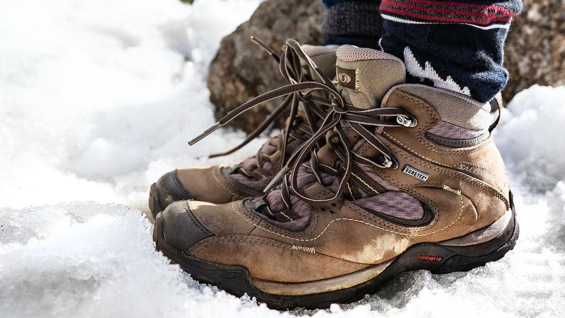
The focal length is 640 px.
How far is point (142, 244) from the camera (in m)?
0.47
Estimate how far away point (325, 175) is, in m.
0.50
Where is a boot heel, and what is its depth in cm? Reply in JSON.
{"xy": [460, 253], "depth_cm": 50.0}
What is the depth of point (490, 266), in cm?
51.4
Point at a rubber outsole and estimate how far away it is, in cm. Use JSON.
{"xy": [356, 292], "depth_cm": 48.7}
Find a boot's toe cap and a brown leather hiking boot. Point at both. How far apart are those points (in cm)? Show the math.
Boot's toe cap: pixel (182, 226), depth ≈ 47.5 cm
Brown leather hiking boot: pixel (359, 199), depth ≈ 48.6 cm
Offset in the image plane ≈ 13.4 cm
Depth offset = 48.6 − 47.5 = 1.1 cm
Total distance = √(offset in the image plane² + depth offset²) = √(13.4² + 1.1²) = 13.4 cm
